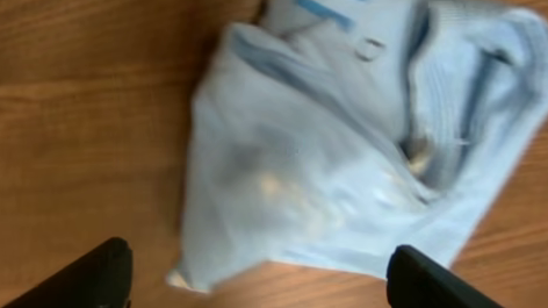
What's the sideways correction so the jaws line up with the T-shirt at pixel column 355, row 148? Right 0.053 m.
How far ahead, along the approach direction, is the T-shirt at pixel column 355, row 148 from the gripper fingers? 0.116 m.
